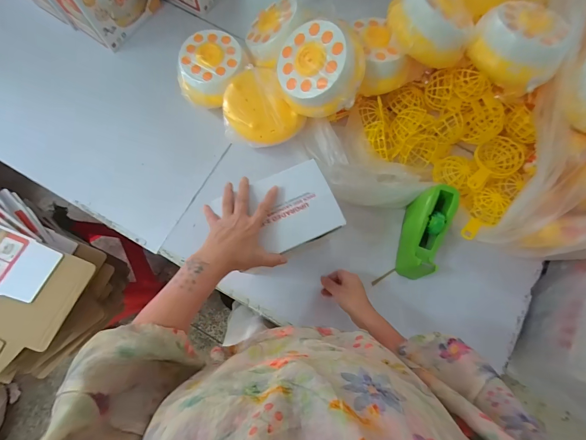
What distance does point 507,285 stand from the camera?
2.186 feet

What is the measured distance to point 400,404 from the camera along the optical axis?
23.2 cm

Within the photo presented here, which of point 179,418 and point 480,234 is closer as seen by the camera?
point 179,418

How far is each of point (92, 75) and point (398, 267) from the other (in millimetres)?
1019

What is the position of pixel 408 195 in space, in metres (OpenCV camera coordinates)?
(0.266, -0.057, 0.672)

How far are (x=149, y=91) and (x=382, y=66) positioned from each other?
0.780 metres

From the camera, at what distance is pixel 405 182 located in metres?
0.663

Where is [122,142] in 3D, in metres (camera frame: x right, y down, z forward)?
(-0.578, -0.261, 0.989)

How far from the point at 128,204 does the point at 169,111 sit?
363mm

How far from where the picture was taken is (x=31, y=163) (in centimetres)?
81.7

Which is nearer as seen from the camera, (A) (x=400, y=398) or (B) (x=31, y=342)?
(A) (x=400, y=398)

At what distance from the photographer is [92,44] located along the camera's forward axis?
2.772 feet

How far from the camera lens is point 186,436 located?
21.9 cm

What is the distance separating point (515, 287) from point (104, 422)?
79.5 cm

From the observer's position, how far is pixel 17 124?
0.789 metres

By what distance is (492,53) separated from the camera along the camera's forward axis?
55.7cm

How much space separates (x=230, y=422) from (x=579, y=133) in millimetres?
755

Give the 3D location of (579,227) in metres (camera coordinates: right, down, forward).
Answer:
(0.590, 0.015, 0.601)

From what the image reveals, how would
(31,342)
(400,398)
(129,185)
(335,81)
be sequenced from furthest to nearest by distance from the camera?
(129,185)
(31,342)
(335,81)
(400,398)

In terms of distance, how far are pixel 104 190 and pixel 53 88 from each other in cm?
31.4

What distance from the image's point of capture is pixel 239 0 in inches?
31.57

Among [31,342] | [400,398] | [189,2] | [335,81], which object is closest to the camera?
[400,398]

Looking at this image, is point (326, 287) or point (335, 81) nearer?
point (335, 81)
